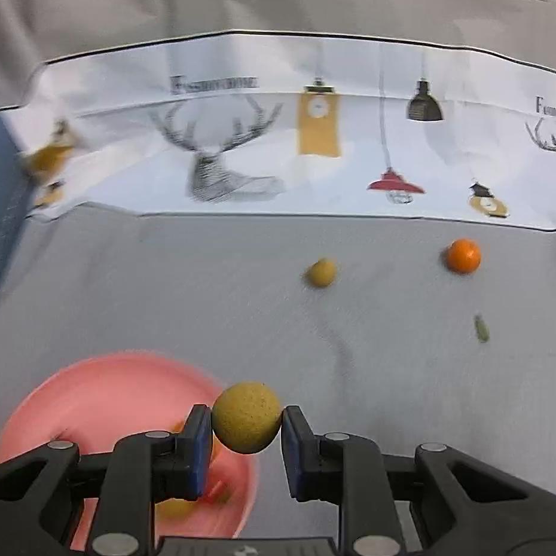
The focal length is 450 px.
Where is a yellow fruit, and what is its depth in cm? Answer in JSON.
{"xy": [246, 411], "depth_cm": 13.6}
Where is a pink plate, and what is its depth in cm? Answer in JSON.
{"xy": [99, 400], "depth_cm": 34.4}
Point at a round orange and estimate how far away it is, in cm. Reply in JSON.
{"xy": [461, 257], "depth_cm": 45.1}
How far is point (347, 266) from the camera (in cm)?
46.7
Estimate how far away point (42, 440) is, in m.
0.314
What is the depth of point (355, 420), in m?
0.349
